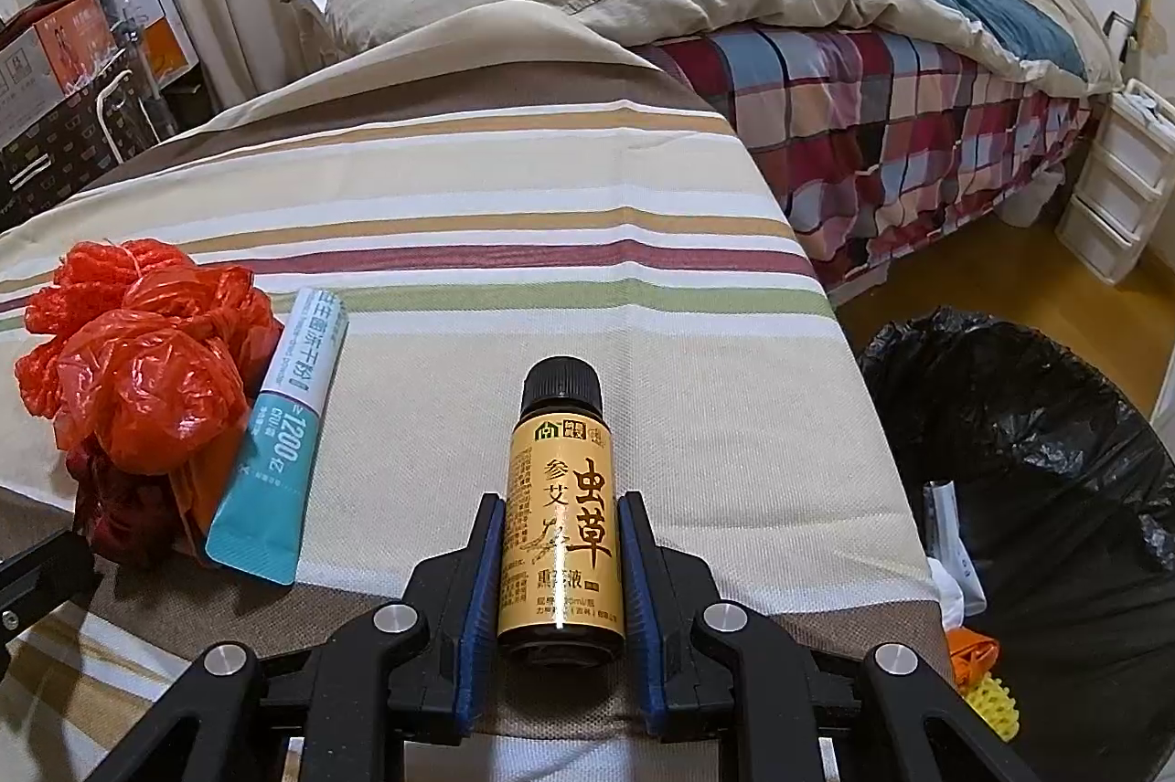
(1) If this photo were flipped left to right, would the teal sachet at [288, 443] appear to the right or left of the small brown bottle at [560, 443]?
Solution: right
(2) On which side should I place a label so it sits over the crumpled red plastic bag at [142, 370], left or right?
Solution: left
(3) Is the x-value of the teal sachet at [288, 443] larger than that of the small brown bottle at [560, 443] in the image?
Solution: no
